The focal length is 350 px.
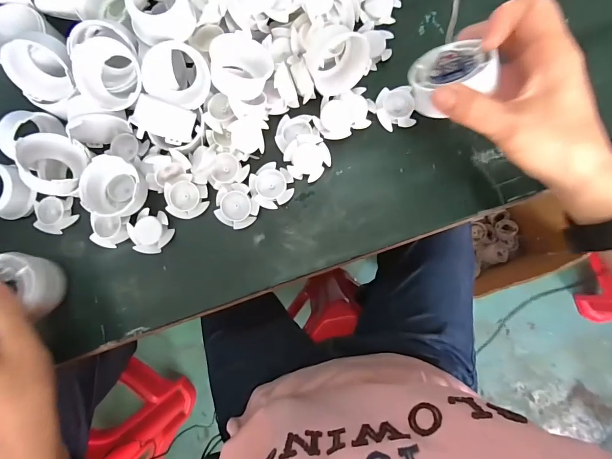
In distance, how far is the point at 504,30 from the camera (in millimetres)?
233

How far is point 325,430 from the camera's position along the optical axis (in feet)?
0.824

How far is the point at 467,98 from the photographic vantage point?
226 mm

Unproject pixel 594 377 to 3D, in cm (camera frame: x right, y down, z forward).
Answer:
(82.3, 42.2, 104.1)

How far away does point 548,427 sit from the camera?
96.7cm

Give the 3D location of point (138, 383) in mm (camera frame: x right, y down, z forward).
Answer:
(-418, 384, 858)

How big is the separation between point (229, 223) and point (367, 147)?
14.9 cm

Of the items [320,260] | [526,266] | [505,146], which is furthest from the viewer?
[526,266]

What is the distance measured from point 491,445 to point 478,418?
20 mm

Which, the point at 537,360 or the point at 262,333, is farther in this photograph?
the point at 537,360

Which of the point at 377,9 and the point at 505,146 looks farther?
the point at 377,9

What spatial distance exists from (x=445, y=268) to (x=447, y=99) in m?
0.342

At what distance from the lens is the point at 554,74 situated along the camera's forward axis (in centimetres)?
22.1

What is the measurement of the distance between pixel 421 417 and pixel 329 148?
0.752 feet

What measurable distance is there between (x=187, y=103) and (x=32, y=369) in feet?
0.829

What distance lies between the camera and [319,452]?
228 millimetres

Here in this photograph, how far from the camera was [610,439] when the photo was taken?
98.0 centimetres

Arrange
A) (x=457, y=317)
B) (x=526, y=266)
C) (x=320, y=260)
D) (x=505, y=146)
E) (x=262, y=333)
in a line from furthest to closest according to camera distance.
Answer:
(x=526, y=266), (x=262, y=333), (x=457, y=317), (x=320, y=260), (x=505, y=146)

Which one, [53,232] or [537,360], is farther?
[537,360]

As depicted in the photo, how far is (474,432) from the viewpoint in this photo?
214mm

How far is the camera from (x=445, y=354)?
48.2 centimetres

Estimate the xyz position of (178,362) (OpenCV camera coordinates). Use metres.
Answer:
(-0.391, 0.405, 1.051)

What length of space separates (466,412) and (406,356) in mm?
238
